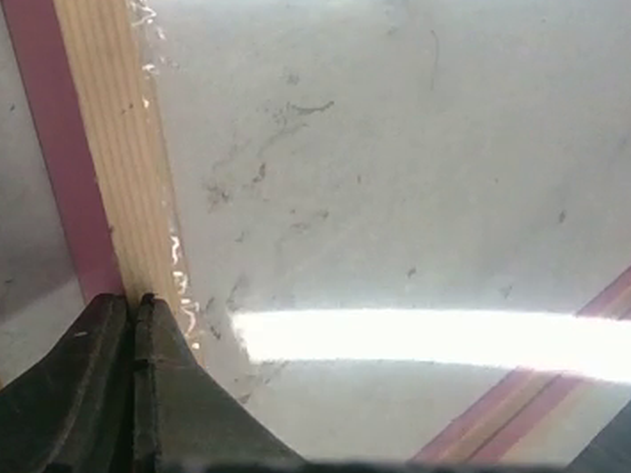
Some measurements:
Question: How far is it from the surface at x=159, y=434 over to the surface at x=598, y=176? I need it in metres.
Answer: 0.286 m

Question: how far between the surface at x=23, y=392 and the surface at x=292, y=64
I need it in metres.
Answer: 0.112 m

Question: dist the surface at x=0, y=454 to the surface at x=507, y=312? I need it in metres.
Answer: 0.271 m

